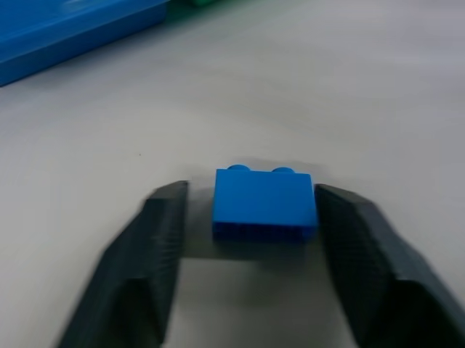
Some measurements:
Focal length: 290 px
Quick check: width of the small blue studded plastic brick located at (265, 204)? roughly 31 millimetres
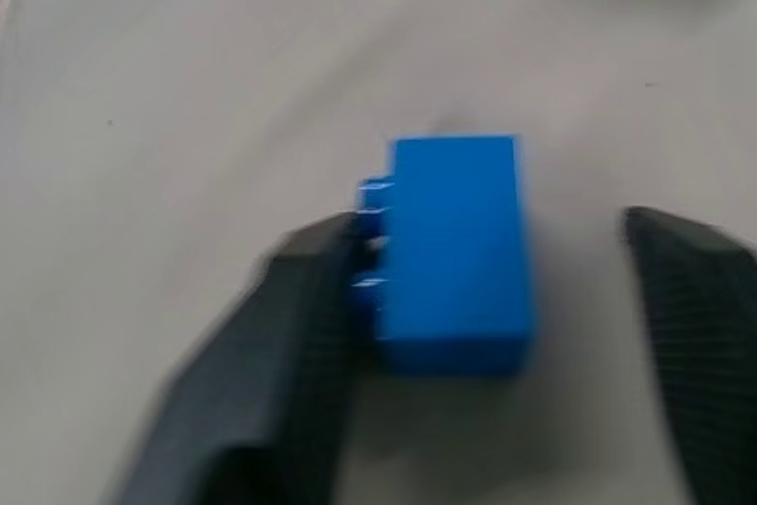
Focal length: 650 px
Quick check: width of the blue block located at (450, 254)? roughly 20 millimetres
